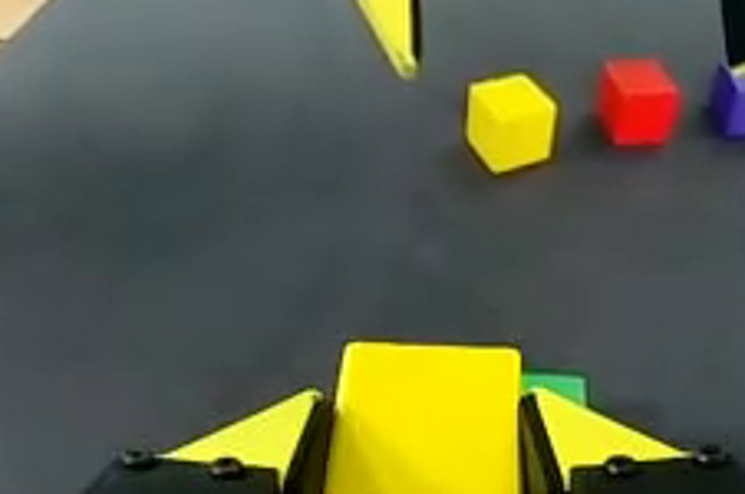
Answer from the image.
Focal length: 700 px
- To tow the red cube near 637,97 closer to the centre of the photo, which side of it should the rope be tied to, left or right?
- Left.
- After mirroring the image left-to-right, would the red cube near 637,97 sit to the right or left of the yellow cube near 512,120?
- Left.
- Was the camera aimed too far left to have the yellow cube near 512,120 centred?
- Yes.
